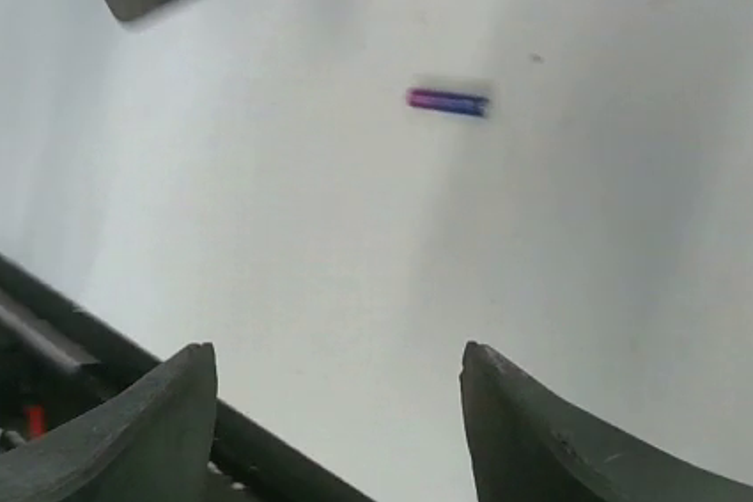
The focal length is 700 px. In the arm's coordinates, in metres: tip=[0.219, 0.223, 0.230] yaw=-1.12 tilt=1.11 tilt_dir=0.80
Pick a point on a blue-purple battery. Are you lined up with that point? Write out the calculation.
Blue-purple battery: pixel (419, 98)
Spot straight below the gripper: (604, 357)
Offset right in the picture ≈ -0.083 m
Offset up in the picture ≈ 0.136 m
Picture right, in the arm's axes = (cos(yaw), sin(yaw)) = (cos(-1.12), sin(-1.12)) = (0.436, -0.900)
Picture up, in the arm's axes = (-sin(yaw), cos(yaw)) = (0.900, 0.436)
Move = offset right · picture right + offset up · picture up = -0.083 · (0.436, -0.900) + 0.136 · (0.900, 0.436) = (0.086, 0.134) m
New position = tip + move = (0.219, 0.223) + (0.086, 0.134) = (0.305, 0.357) m
Length of the move = √(0.086² + 0.134²) = 0.159 m
Lined up (within 0.02 m)? 0.159 ≥ 0.02, so no
